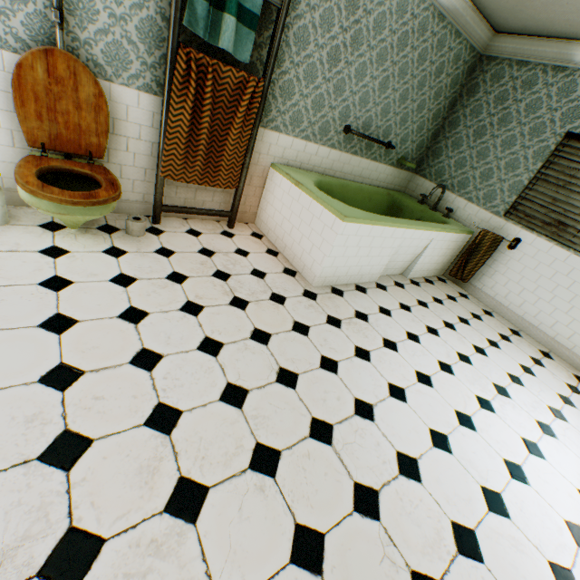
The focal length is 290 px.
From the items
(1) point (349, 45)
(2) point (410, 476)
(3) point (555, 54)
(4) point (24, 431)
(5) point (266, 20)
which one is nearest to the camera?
(4) point (24, 431)

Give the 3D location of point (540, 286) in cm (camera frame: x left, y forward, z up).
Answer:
(-343, 396, 4)

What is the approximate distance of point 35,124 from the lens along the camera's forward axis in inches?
86.2

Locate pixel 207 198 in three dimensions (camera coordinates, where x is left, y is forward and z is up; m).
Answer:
(0.99, 3.47, 1.10)

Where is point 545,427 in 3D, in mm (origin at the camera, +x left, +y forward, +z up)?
(-2254, 2562, -1213)

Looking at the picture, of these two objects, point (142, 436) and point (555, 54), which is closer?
point (142, 436)

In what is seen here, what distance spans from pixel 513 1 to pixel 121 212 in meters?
4.89

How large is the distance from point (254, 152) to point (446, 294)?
3346 millimetres

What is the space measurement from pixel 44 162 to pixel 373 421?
307cm

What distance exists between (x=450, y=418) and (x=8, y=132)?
4121mm

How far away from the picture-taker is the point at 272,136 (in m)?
3.42

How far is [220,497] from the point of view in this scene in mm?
1339

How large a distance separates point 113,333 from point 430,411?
7.67 ft

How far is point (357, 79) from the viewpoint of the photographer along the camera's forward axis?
3531mm

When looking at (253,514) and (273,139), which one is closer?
(253,514)

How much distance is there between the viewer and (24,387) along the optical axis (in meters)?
1.43

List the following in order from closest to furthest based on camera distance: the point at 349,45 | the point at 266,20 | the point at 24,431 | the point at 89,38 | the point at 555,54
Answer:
the point at 24,431 < the point at 89,38 < the point at 266,20 < the point at 349,45 < the point at 555,54

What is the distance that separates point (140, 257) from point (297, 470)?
2119 millimetres

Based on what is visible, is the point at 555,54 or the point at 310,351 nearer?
the point at 310,351

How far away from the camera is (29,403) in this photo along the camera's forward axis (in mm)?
1386

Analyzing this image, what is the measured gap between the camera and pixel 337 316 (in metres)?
2.87

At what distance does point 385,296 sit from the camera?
359cm

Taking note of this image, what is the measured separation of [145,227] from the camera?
2.84 m
